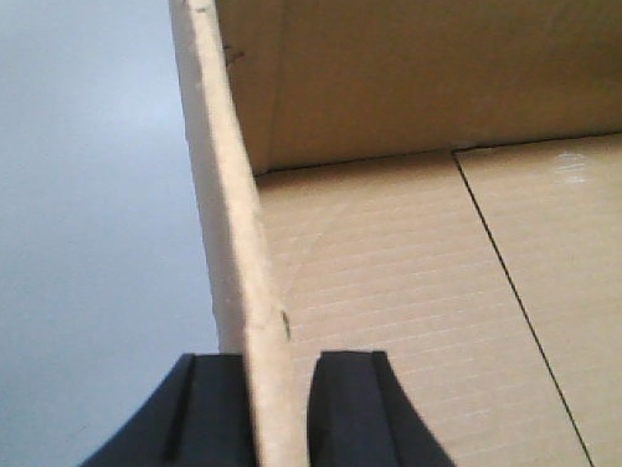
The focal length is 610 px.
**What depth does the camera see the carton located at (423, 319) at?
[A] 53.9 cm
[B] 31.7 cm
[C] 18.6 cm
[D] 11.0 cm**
B

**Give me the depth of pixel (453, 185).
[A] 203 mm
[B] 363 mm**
B

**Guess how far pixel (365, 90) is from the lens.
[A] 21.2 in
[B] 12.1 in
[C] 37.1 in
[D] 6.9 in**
B

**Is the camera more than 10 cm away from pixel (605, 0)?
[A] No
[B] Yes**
B

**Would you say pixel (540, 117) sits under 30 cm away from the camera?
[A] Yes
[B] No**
B

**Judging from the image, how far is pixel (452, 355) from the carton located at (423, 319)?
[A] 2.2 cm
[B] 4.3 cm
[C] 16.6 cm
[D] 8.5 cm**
A

